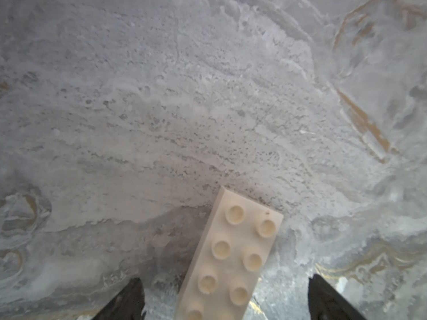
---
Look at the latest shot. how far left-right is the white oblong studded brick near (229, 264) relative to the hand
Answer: 0.1 centimeters right.
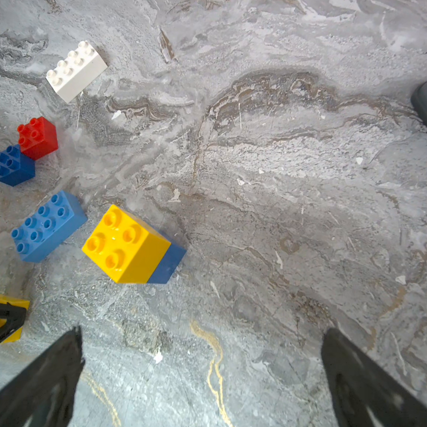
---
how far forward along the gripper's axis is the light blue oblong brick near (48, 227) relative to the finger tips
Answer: 13.7 centimeters.
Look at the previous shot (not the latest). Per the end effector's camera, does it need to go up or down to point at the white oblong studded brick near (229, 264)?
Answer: Up.
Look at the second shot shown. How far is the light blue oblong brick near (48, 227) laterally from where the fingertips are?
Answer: 14.7 centimeters left.
